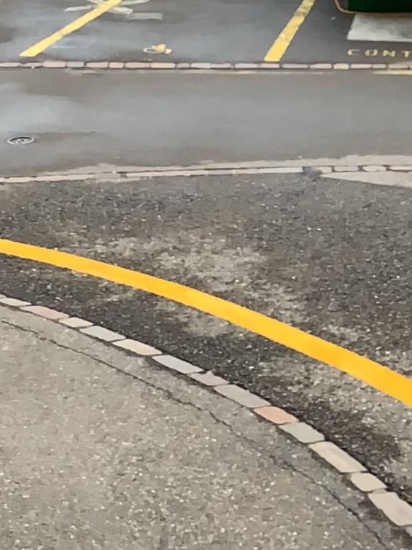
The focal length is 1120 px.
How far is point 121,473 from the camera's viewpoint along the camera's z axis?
3761mm

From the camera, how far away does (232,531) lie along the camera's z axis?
3406mm

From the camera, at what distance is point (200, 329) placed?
4.91 m

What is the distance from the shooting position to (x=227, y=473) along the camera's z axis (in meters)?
3.74

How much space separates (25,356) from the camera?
4689 mm

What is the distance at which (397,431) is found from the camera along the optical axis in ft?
13.2
